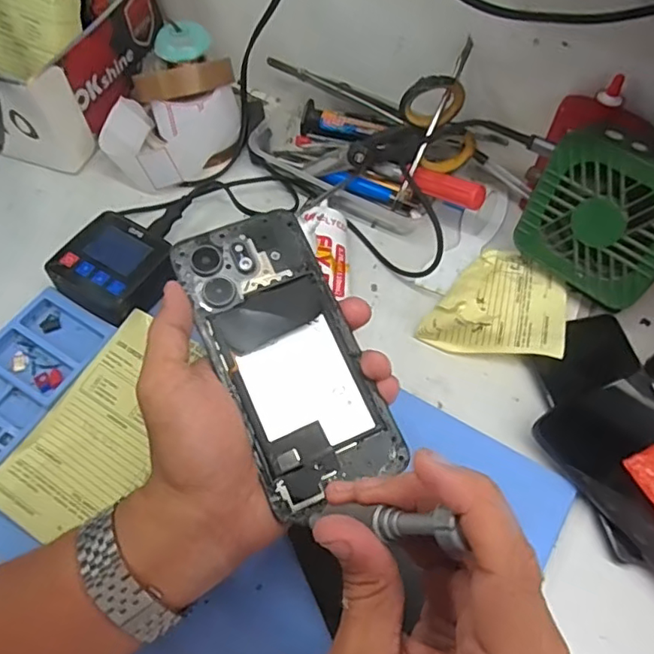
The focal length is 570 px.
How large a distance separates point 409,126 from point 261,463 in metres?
0.282

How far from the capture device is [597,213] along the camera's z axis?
37.5cm

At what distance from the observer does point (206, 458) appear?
0.844ft

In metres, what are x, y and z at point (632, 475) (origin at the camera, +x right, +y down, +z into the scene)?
(0.180, 0.087, 0.334)

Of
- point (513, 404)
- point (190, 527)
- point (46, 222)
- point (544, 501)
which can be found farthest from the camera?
point (46, 222)

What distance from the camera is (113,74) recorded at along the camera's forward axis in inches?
19.75

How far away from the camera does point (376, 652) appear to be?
8.15 inches

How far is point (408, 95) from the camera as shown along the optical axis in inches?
16.53

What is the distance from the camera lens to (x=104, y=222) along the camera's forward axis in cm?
42.3

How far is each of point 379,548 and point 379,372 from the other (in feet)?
0.340

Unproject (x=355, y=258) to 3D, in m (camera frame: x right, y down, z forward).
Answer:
(0.023, -0.054, 0.450)

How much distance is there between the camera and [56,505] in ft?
1.130

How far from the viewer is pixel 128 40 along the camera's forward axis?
19.83 inches

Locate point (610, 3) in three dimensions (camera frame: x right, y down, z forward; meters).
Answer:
(0.171, -0.195, 0.342)

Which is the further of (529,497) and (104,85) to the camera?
(104,85)

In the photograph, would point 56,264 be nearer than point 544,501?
No

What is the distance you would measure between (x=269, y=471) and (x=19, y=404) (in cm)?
19.8

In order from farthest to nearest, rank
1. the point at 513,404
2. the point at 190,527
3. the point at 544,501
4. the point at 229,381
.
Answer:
the point at 513,404 → the point at 544,501 → the point at 229,381 → the point at 190,527

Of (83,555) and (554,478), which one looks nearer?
(83,555)

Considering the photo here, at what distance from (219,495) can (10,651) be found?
0.116m

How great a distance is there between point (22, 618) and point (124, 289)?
205 millimetres

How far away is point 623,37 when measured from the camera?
14.36 inches

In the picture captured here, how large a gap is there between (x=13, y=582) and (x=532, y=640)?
0.233 meters
